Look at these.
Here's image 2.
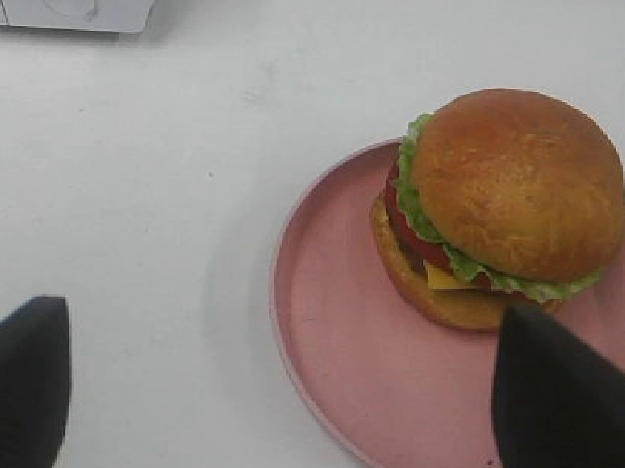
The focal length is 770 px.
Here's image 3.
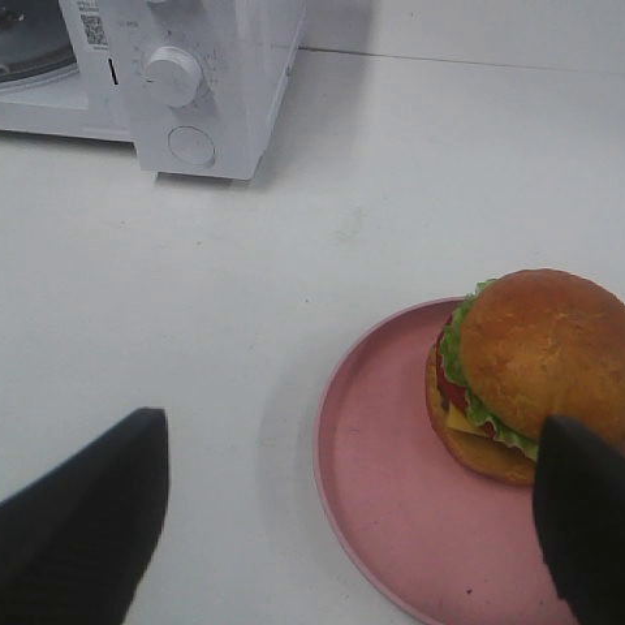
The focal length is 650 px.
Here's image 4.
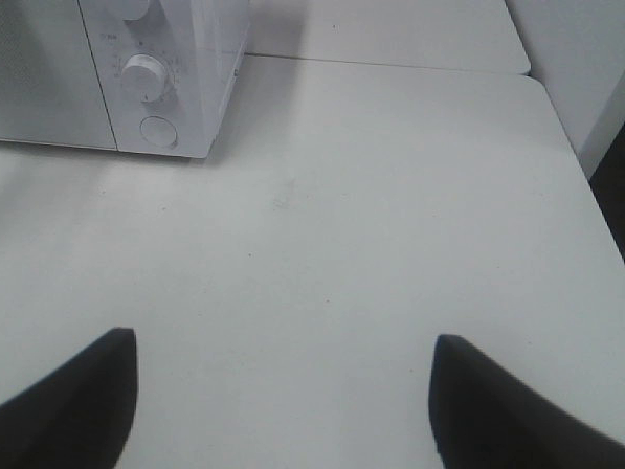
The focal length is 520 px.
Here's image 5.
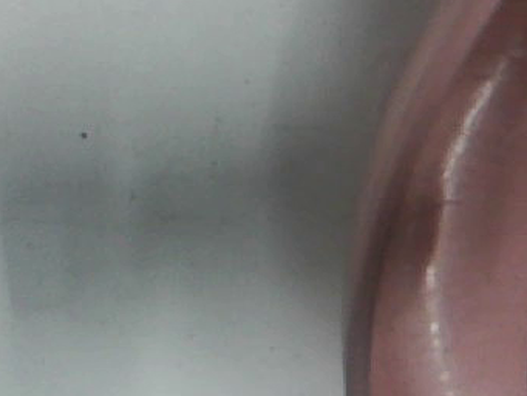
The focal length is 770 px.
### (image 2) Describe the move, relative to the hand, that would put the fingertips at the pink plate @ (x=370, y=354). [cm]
right 4.3, down 15.3, forward 21.3

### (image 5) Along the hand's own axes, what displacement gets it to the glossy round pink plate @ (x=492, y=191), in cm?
right 4.3, up 1.8, forward 1.8

